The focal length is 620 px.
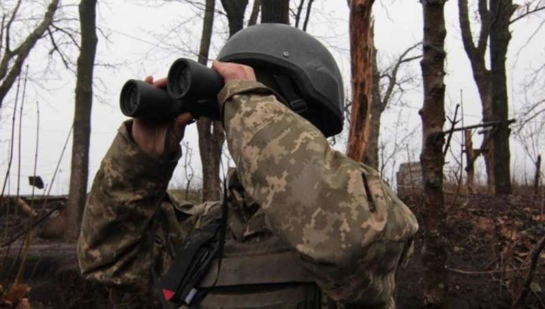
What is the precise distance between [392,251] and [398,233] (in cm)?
4

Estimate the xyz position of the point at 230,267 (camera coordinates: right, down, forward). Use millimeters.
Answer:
(-120, 326, 1775)

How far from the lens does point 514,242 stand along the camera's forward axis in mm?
4742

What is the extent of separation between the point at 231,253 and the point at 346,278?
541mm

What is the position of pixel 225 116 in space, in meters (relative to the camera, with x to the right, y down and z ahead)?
(-0.12, -0.09, 1.52)

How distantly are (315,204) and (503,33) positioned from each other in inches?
376

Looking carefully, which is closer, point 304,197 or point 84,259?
point 304,197

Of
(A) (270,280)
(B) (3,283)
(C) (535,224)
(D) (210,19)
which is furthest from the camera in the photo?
(D) (210,19)

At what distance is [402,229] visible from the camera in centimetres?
144

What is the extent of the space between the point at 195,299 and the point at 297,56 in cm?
80

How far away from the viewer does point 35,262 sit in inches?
236

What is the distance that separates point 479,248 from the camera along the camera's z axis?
5.43 metres

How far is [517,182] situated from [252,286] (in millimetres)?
10859

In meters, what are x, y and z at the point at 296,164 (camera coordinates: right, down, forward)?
(0.05, 0.02, 1.38)

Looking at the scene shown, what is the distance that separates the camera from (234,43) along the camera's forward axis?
1995 mm

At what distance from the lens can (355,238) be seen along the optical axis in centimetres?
131

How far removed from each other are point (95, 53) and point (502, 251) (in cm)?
658

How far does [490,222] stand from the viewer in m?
5.98

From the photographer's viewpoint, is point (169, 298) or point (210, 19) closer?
point (169, 298)

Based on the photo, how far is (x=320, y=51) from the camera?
209 centimetres

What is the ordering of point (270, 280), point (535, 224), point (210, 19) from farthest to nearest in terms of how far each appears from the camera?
point (210, 19), point (535, 224), point (270, 280)

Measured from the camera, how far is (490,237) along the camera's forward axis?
559 cm

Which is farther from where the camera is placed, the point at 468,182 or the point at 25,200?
the point at 25,200
